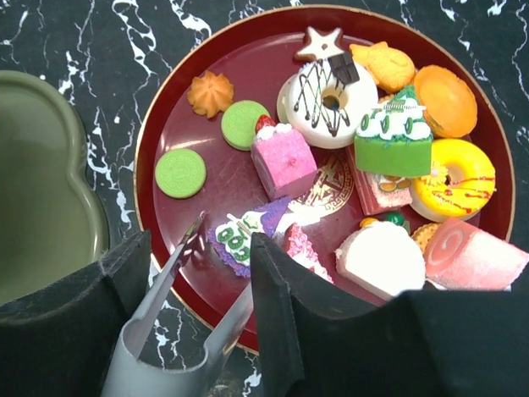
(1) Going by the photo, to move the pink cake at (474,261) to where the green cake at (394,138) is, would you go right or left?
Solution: Left
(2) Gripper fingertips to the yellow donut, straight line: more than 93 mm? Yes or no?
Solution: Yes
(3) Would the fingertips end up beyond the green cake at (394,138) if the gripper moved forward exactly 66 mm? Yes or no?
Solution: No
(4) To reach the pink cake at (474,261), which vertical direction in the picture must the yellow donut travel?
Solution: Down
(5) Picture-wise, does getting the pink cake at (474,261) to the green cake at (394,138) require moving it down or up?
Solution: Up
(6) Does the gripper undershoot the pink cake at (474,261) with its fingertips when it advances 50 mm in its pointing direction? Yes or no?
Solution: No
